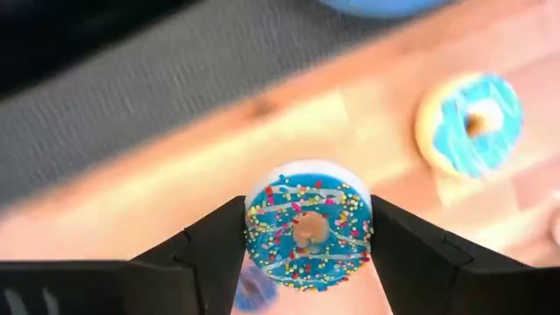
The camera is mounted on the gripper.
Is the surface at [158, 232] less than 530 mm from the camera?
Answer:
yes
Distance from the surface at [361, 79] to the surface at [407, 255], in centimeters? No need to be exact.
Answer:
17 cm
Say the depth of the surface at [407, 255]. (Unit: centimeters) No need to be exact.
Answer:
8 cm
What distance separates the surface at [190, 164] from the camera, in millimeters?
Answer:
214 mm
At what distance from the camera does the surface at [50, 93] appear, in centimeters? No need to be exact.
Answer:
19 cm
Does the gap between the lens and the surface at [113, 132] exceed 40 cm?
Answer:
no
